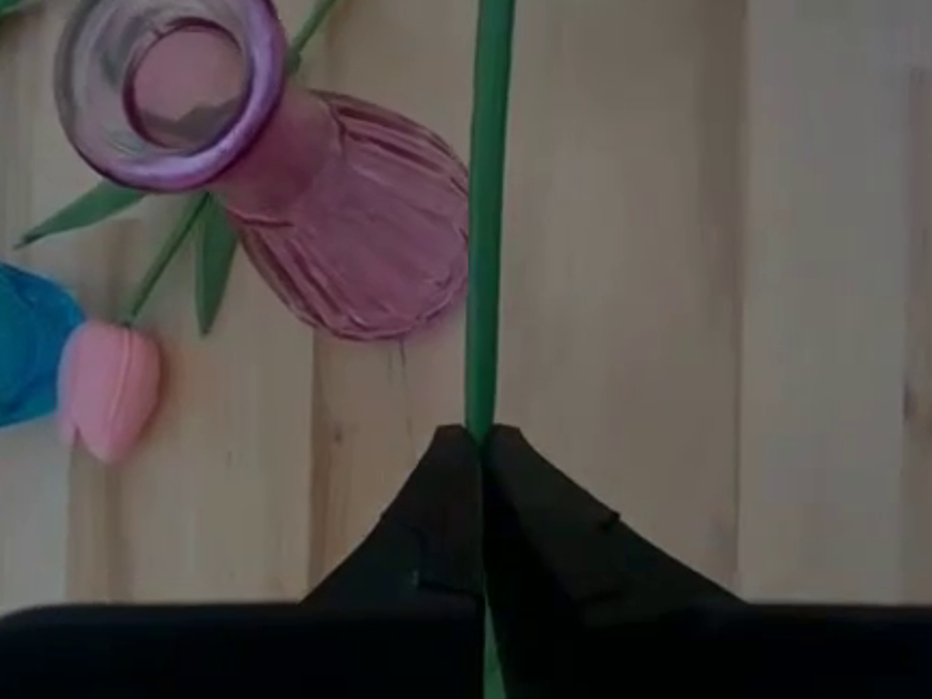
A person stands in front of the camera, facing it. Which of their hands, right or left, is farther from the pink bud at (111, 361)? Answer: left
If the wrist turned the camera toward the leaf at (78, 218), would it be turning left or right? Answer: left
